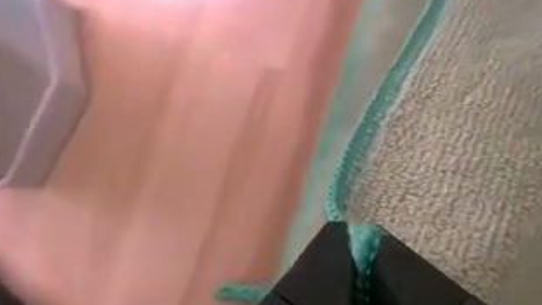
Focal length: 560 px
farther from camera: pixel 293,168 or pixel 52,71?
Answer: Pixel 52,71.
farther from camera: pixel 83,106 or pixel 449,163?
Answer: Pixel 83,106.
farther from camera: pixel 532,174 or pixel 293,253?
Answer: Pixel 293,253.
how far between pixel 83,106 and pixel 293,253
Answer: 160 millimeters.
Quick one: depth of pixel 397,203?
Answer: 203 millimeters.
How far is it from pixel 293,168 over to pixel 449,163?
Answer: 69 millimeters.
